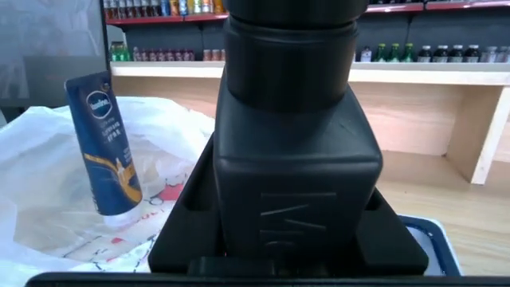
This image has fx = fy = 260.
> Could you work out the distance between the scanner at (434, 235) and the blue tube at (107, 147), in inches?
13.8
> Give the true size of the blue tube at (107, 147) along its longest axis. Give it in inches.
6.7
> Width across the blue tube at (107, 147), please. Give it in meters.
0.060
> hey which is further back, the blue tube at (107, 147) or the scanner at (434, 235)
blue tube
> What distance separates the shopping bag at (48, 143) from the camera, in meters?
0.353
